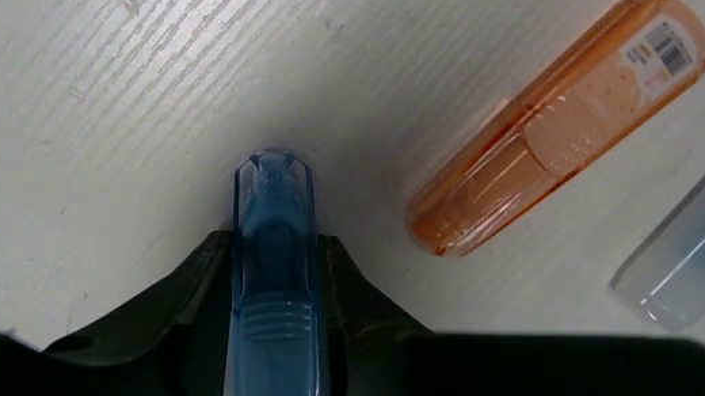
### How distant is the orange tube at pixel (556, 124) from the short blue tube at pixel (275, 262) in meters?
Roughly 0.078 metres

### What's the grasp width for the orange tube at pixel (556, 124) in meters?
Roughly 0.025 metres

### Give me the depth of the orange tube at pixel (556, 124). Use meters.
Roughly 0.131 metres

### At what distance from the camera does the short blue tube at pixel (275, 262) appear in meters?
Roughly 0.137 metres

